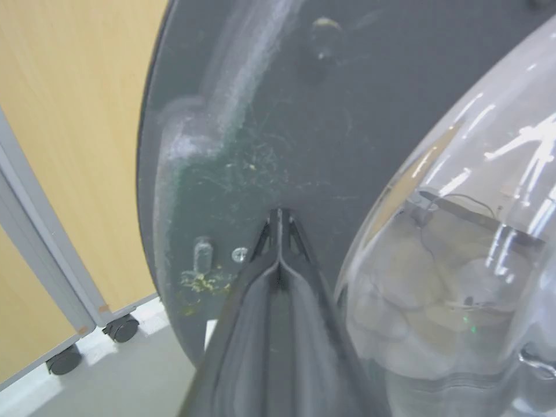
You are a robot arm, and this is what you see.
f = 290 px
**Question:** Compute the depth of point 25,285 in camera coordinates. (in centimetres) Reply in plain English.
**Answer:** 37.6 centimetres or so.

**Question:** Is it the case that point 36,219 lies farther from the camera than point 46,35? Yes or no?
**Answer:** Yes

**Question:** Find the depth of point 114,187. (in centimetres) Reply in plain English.
**Answer:** Approximately 37.3 centimetres.

